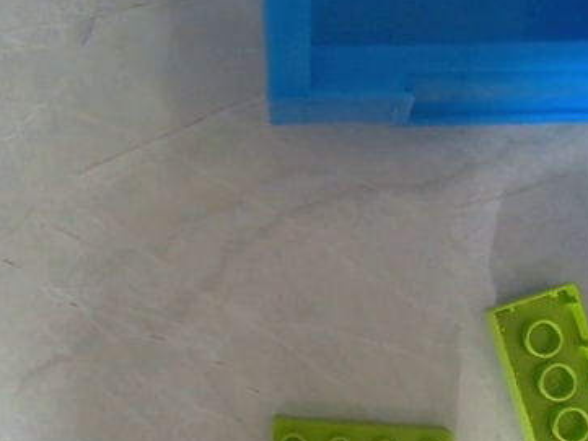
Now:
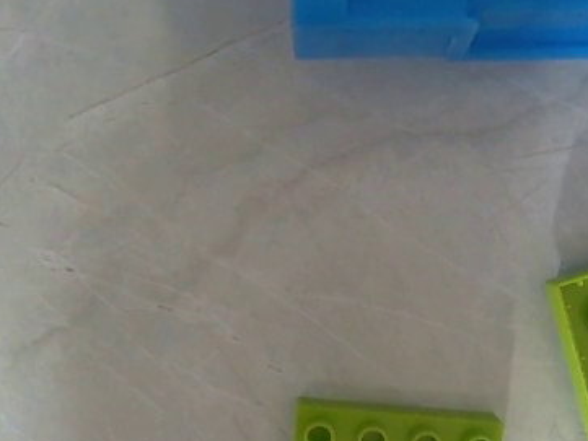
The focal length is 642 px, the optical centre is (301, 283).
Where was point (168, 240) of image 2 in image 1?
[161, 277]
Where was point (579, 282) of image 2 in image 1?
[510, 308]
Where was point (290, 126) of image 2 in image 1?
[266, 180]
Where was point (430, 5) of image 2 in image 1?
[376, 83]
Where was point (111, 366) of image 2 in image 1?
[108, 390]
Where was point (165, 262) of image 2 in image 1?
[157, 297]
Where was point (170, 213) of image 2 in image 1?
[162, 255]
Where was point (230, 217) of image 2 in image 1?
[214, 257]
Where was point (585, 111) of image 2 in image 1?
[511, 167]
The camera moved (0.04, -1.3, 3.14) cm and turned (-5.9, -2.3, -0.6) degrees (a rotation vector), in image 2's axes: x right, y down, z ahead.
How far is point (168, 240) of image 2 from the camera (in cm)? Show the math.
Match in image 1: (161, 277)
Lens distortion: small
With the camera's turn undone = (161, 277) rotated by (5.9, 2.3, 0.6) degrees = (187, 210)
Disparity in y = 210 - 240 = -30 px
Pixels from centre = 210 - 283 = -73 px
Depth = (focal length * move down - pixels from centre * move ahead) / disparity = (642 * (-1.3) - (-73) * 3.14) / (-30) = (-834.6 - (-229.22)) / (-30) = -605.38 / (-30) = 20.2 cm
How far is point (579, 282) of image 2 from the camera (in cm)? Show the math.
Match in image 1: (510, 308)
Lens distortion: small
With the camera's turn undone = (510, 308) rotated by (5.9, 2.3, 0.6) degrees = (539, 244)
Disparity in x = 539 - 579 = -40 px
Pixels from centre = 539 - 301 = 238 px
Depth = (focal length * move right - pixels from centre * move ahead) / disparity = (642 * 0.04 - 238 * 3.14) / (-40) = (25.68 - 747.32) / (-40) = -721.64 / (-40) = 18.0 cm
